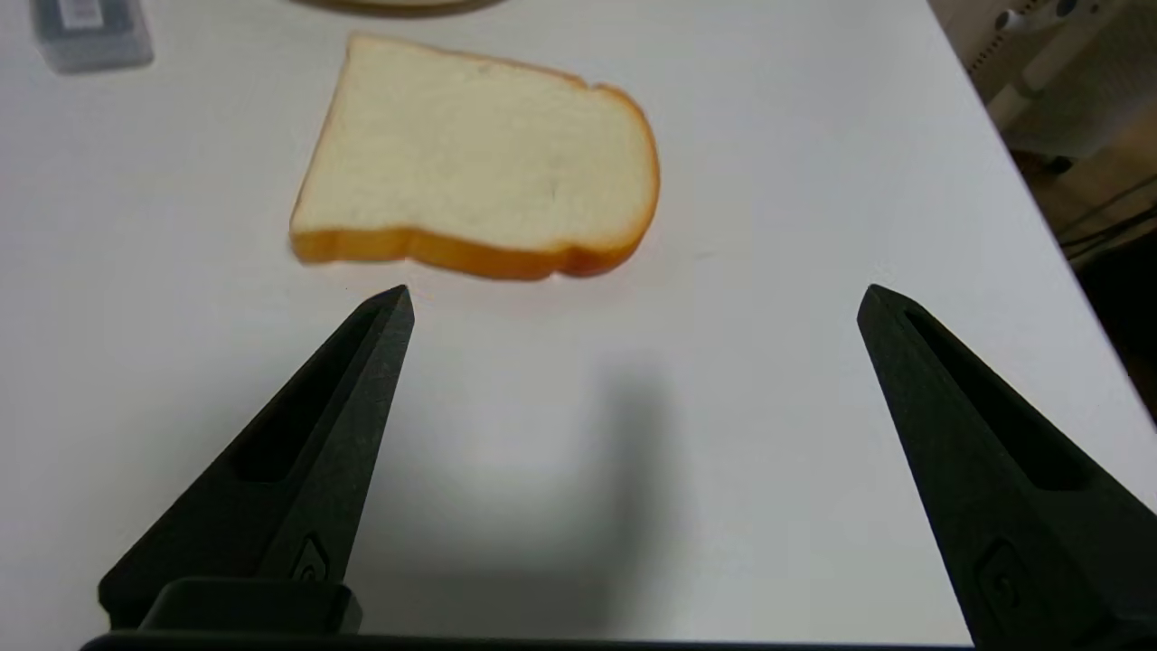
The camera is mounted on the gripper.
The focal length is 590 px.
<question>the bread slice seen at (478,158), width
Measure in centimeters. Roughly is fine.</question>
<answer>14 cm</answer>
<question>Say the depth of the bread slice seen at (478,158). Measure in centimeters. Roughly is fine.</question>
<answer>24 cm</answer>
